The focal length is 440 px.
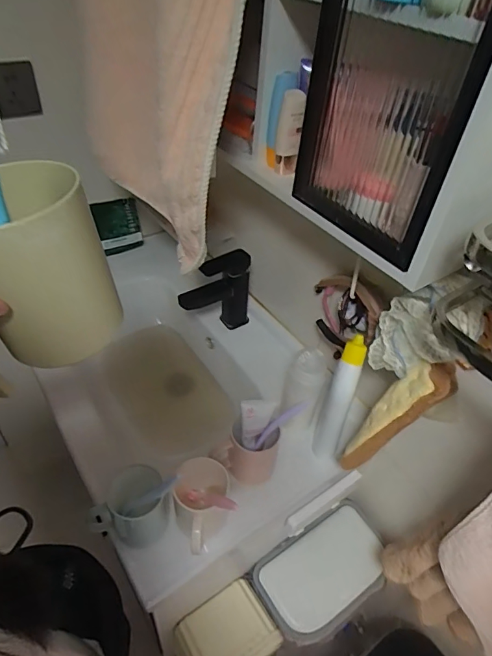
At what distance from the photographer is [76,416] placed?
2.561 ft

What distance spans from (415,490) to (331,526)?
181 millimetres

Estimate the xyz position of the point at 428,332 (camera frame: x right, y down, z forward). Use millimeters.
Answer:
(221, 5, 529)

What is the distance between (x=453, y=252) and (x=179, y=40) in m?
0.387

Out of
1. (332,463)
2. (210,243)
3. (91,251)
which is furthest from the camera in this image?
(210,243)

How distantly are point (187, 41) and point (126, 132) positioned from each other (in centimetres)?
36.7

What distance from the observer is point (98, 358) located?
94.6cm

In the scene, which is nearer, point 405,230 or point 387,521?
point 405,230

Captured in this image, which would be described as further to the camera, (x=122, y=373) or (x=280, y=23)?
(x=122, y=373)

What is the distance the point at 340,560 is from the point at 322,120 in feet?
2.508

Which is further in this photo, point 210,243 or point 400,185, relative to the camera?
point 210,243

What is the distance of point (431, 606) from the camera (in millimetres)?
671

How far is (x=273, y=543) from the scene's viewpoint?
0.808m

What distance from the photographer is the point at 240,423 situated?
2.136 feet

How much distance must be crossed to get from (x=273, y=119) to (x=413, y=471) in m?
0.667

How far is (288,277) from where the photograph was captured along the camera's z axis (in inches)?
38.26

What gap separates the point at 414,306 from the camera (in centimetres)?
54.3

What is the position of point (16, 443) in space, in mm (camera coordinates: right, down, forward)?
(-744, 376, 1419)

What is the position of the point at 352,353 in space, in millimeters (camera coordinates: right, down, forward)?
(148, 36, 608)

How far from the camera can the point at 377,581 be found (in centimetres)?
80.8

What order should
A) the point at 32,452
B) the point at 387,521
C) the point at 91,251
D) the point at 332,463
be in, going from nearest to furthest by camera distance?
the point at 91,251, the point at 332,463, the point at 387,521, the point at 32,452

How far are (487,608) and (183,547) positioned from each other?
0.390 m

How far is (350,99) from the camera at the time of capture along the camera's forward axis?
0.511 m
